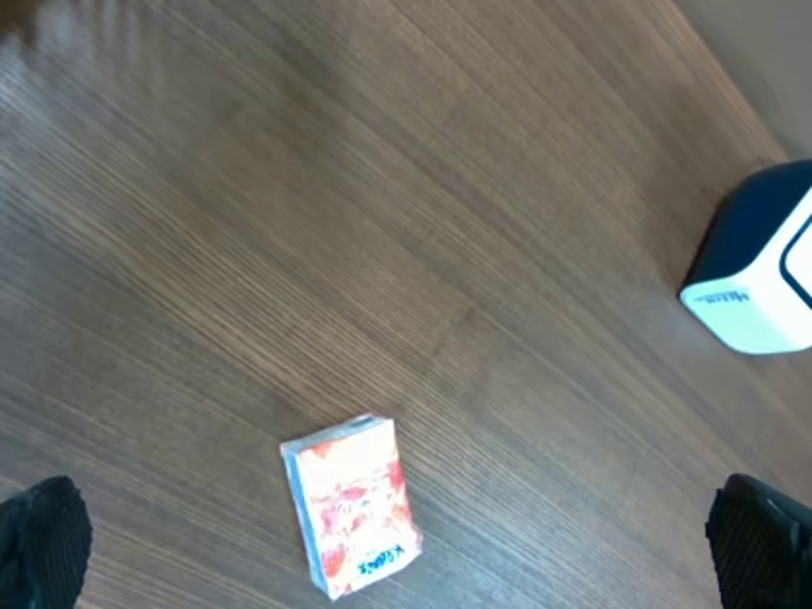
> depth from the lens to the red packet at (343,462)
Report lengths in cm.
29.3 cm
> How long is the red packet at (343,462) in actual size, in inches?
2.9 in
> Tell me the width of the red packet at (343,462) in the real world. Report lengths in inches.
2.1 in
